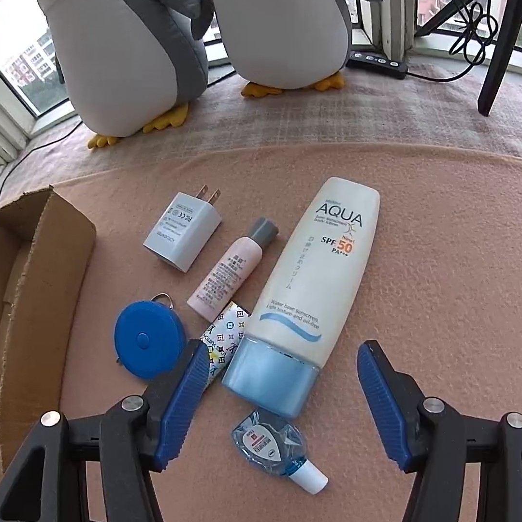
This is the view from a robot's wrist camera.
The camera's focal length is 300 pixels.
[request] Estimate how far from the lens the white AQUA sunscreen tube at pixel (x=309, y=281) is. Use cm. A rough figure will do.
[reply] Close to 15 cm.
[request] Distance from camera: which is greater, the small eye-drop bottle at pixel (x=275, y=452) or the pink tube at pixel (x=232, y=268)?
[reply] The pink tube, it's more distant.
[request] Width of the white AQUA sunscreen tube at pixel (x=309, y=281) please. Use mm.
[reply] About 46 mm across.
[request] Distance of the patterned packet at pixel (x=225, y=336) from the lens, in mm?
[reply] I'd estimate 164 mm.
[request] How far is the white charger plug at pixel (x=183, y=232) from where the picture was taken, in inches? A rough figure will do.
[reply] It's roughly 7 in from the lens.
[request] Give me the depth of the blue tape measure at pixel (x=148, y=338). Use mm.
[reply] 165 mm.
